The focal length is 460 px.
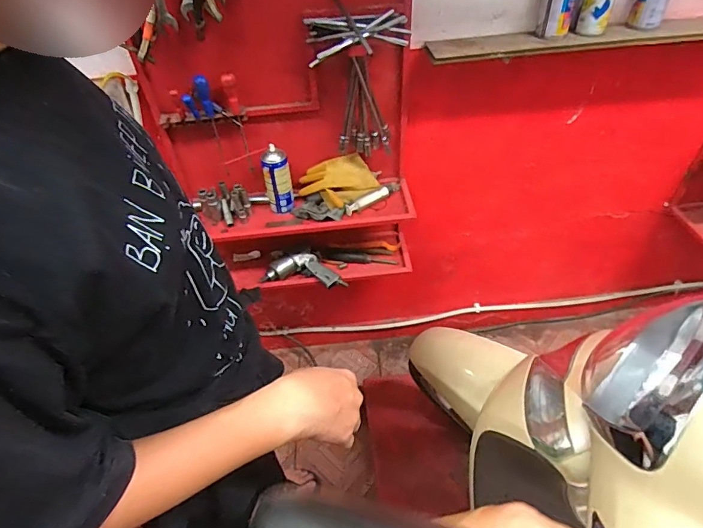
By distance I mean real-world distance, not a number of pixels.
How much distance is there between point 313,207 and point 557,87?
0.680 meters

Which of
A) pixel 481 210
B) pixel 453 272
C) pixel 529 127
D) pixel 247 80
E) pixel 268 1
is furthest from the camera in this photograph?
pixel 453 272

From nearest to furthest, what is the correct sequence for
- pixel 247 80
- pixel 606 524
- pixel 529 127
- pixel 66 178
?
1. pixel 606 524
2. pixel 66 178
3. pixel 247 80
4. pixel 529 127

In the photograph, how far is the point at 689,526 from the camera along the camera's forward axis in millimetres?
325

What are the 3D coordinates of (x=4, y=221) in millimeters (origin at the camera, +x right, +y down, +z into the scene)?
(-276, -34, 364)

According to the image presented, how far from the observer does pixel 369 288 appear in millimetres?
1656

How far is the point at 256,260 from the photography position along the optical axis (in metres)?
1.362

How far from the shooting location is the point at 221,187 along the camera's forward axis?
1173 millimetres

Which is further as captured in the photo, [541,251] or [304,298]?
[304,298]

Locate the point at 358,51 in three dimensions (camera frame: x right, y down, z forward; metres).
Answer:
(0.014, -0.417, 0.910)

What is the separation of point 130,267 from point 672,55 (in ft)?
4.256

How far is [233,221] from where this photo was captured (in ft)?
3.921

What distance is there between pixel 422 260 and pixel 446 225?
0.506ft

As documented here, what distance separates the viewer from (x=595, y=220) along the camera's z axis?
1.422 m

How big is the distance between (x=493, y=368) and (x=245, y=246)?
0.781 meters

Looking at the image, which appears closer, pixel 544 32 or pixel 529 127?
pixel 544 32

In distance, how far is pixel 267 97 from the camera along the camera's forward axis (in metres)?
1.058

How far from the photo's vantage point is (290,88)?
1.049 meters

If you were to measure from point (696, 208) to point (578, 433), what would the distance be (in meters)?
1.272

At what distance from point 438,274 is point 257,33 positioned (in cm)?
95.1

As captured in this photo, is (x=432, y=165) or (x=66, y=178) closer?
(x=66, y=178)

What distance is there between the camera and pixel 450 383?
0.918 meters

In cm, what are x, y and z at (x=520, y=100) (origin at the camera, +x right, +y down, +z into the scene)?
(42.9, -41.4, 117.6)
